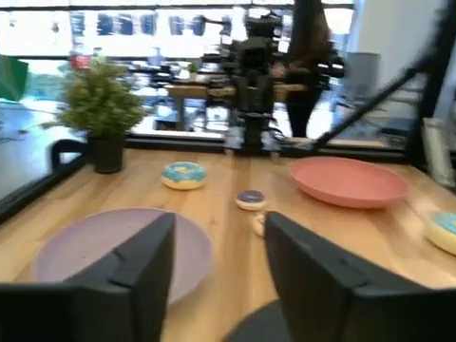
jaw alignment to the lavender plate at [85, 241]: left: 14.9cm, then down: 15.6cm
the small blue sprinkled donut at [184, 174] distance (gripper tips): 45.0cm
